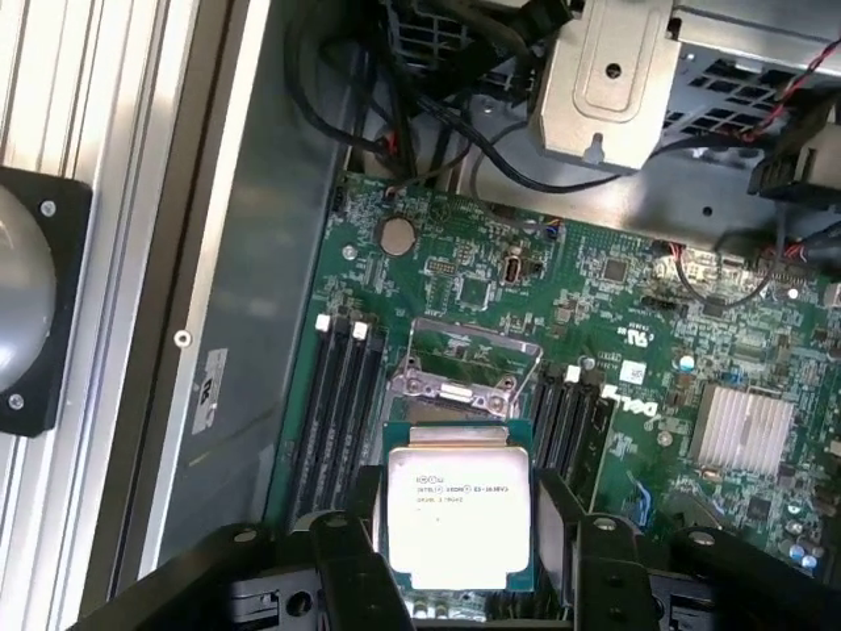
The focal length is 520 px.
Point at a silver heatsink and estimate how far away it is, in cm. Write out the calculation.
Position in the image: (743, 426)
Opposite edges: (698, 422), (784, 441)
Size in the image = √((784 - 698)² + (441 - 422)²) = 88 px
Actual size ≈ 4.7 cm
Distance from the camera = focal length · actual size / size in the image = 520 · 4.7 / 88 = 27.8 cm
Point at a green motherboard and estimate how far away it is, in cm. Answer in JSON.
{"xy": [619, 303], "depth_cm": 28.8}
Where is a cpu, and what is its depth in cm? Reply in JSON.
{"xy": [457, 517], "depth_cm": 13.9}
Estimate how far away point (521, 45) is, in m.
0.205
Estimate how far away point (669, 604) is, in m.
0.095
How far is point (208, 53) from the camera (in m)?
0.137
